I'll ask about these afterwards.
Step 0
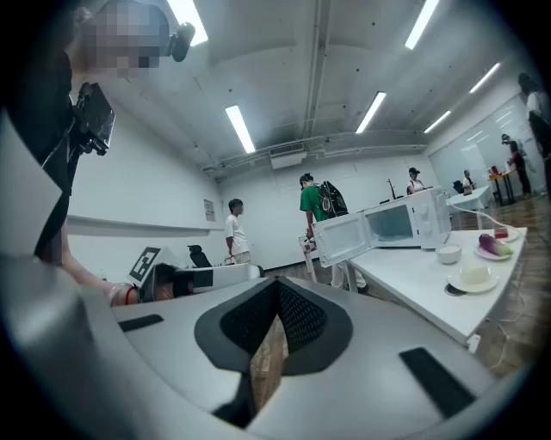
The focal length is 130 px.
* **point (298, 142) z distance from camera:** 2.9m
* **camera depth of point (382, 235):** 0.7m
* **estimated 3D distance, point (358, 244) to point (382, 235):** 0.2m
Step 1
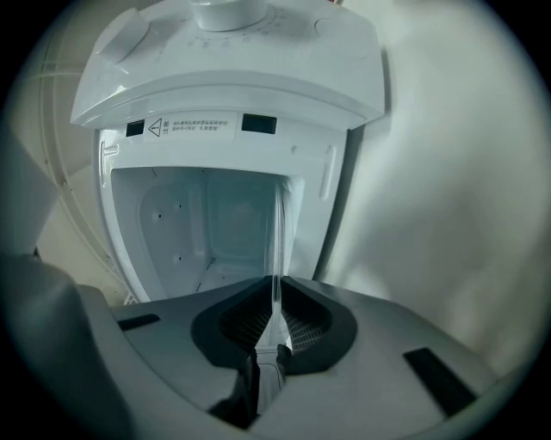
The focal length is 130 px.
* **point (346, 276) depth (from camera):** 0.1m
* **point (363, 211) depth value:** 0.1m
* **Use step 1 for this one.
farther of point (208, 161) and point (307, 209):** Point (307, 209)
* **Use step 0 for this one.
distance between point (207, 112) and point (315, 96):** 2.1m
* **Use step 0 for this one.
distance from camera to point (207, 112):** 1.8m
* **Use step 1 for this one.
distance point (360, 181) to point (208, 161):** 0.1m
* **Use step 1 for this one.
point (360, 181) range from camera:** 0.1m
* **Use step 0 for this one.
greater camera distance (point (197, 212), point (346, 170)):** Point (346, 170)
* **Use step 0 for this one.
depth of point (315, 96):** 2.0m
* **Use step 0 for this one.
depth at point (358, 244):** 0.7m
